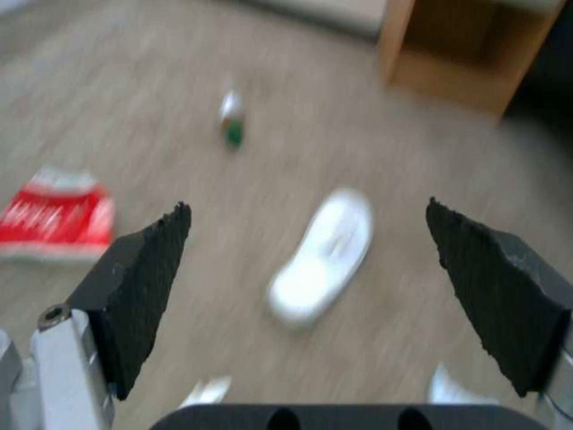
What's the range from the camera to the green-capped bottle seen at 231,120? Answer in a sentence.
The green-capped bottle seen at 231,120 is at a depth of 25.3 in.
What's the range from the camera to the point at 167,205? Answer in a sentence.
The point at 167,205 is at a depth of 21.1 in.
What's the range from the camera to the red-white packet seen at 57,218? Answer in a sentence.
The red-white packet seen at 57,218 is at a depth of 17.4 in.
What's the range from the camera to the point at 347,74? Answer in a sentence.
The point at 347,74 is at a depth of 38.8 in.
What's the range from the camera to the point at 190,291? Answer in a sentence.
The point at 190,291 is at a depth of 17.6 in.
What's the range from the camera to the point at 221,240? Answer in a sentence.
The point at 221,240 is at a depth of 20.1 in.
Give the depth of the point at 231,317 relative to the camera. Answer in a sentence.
The range from the camera to the point at 231,317 is 17.1 in.
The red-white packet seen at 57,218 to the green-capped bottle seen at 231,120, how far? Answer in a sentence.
distance from the red-white packet seen at 57,218 to the green-capped bottle seen at 231,120 is roughly 13.6 in
